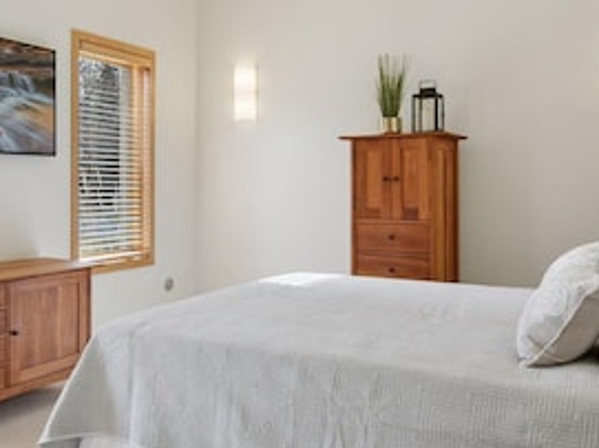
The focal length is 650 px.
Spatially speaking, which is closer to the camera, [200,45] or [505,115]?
[505,115]

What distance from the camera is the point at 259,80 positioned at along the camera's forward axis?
196 inches

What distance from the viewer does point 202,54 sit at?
5.21 metres

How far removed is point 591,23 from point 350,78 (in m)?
1.52

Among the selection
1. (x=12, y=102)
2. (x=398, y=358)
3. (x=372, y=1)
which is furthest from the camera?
(x=372, y=1)

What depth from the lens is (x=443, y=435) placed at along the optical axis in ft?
5.32

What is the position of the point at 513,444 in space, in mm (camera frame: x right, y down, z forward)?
(475, 493, 1548)

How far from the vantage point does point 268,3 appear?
490 centimetres

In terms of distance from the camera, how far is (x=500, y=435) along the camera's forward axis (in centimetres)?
156

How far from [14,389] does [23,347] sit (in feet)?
0.67

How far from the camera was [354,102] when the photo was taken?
460 cm

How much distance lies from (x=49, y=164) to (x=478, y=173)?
2711 mm

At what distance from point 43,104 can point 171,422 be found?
2.51m

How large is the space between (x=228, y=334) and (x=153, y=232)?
2.96 m

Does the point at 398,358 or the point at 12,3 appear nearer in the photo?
the point at 398,358

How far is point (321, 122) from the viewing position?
4734mm

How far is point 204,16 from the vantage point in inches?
204

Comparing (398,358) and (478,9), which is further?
(478,9)

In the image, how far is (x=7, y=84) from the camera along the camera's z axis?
3.55m

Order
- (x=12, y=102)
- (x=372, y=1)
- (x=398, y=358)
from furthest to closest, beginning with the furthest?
(x=372, y=1)
(x=12, y=102)
(x=398, y=358)

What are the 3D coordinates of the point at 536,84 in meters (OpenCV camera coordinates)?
(1.42, -0.86, 4.08)

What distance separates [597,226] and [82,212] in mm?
3207

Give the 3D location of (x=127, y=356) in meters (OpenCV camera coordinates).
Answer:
(-0.57, 0.43, 2.10)
